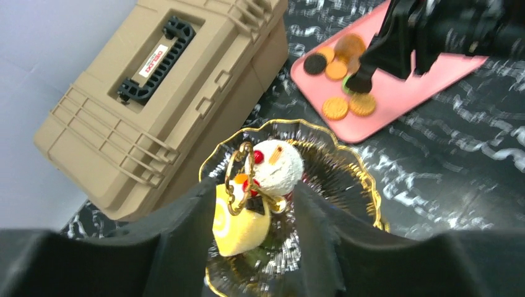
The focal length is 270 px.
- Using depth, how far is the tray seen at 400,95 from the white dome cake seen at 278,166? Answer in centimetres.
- approximately 38.2 cm
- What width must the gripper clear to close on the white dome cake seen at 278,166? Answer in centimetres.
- approximately 4.5 cm
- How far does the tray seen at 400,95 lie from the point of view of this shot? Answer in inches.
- approximately 19.3 in
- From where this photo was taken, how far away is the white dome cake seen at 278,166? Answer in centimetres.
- approximately 22.3 cm
